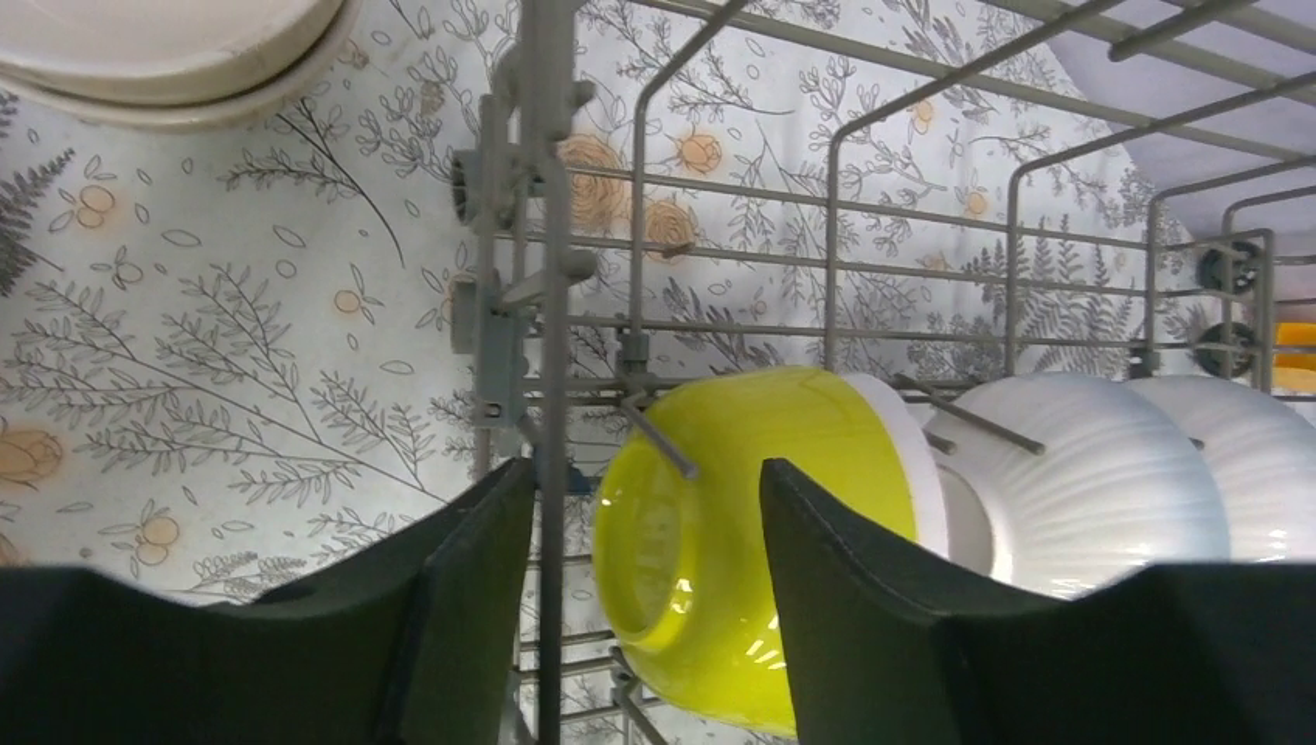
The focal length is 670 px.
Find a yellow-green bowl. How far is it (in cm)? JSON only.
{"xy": [683, 578], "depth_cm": 16.4}
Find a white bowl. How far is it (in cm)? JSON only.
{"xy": [1099, 508], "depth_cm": 20.2}
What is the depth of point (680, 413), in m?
0.185
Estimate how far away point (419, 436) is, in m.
0.253
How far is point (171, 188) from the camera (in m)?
0.220
